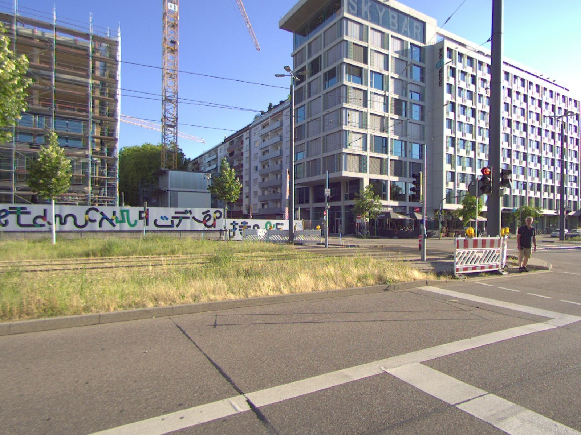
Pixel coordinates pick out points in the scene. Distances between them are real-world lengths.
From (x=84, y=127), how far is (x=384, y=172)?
131ft

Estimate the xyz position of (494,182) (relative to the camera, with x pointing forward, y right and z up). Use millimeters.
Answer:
(11229, 6425, 1048)

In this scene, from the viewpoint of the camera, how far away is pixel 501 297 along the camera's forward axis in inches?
284

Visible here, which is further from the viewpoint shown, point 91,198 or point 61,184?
point 91,198

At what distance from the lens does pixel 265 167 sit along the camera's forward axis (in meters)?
79.5

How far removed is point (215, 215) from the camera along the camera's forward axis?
34761 mm

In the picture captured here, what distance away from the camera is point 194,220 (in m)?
33.9

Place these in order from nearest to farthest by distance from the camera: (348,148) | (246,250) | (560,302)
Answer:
1. (560,302)
2. (246,250)
3. (348,148)

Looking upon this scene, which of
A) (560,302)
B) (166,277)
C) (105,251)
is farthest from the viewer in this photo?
(105,251)

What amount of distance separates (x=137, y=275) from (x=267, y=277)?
2.91m

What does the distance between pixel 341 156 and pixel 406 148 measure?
13.3m

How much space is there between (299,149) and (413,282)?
53083 mm

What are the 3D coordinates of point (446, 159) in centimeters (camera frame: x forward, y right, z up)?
(6007, 2633, 943)

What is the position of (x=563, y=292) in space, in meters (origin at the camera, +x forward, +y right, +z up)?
(7.76, 5.98, -1.58)

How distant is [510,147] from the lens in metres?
69.4

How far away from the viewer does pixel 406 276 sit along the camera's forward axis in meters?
8.68

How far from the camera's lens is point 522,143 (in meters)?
71.8

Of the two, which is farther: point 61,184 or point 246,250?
point 61,184

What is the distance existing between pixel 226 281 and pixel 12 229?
29747mm

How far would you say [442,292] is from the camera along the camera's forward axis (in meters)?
7.58

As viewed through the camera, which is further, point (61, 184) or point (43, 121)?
point (43, 121)

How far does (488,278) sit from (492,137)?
15.0 ft

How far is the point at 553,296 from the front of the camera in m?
7.34
